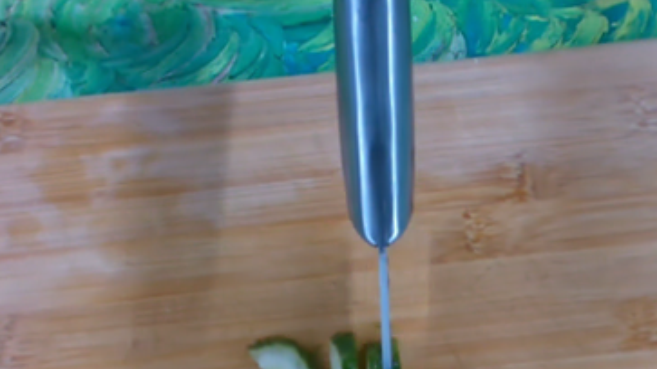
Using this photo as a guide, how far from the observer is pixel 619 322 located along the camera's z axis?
314mm

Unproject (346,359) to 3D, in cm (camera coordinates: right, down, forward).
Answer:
(0.7, 6.6, 31.1)

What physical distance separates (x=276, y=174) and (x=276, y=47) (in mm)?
57

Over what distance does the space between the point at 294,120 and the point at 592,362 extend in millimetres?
152

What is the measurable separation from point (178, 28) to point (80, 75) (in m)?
0.045

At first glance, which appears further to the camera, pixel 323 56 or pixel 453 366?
pixel 323 56

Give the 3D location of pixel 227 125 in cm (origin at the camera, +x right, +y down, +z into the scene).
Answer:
(-4.0, -2.3, 32.9)

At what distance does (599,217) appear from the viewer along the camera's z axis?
0.317m

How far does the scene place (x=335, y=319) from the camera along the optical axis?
0.322 metres

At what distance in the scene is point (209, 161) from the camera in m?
0.328

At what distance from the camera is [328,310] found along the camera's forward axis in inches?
12.68

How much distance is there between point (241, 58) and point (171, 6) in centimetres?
3.6

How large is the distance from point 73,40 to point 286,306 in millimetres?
141

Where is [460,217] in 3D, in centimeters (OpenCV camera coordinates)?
(5.2, 1.3, 32.1)

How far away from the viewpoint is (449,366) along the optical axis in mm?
318

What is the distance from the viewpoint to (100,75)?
1.145 feet

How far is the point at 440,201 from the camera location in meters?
0.322

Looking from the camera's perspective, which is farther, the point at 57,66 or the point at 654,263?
the point at 57,66

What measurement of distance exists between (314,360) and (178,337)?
2.11 inches

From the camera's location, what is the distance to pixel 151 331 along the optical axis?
0.326m
